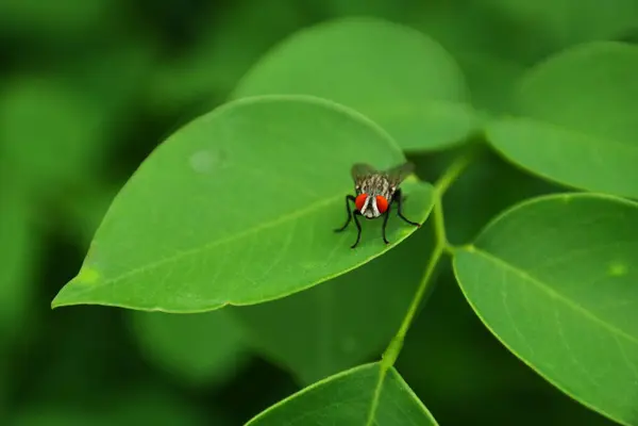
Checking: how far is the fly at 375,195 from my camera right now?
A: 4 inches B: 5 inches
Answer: B
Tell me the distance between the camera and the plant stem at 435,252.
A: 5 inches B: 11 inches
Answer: A
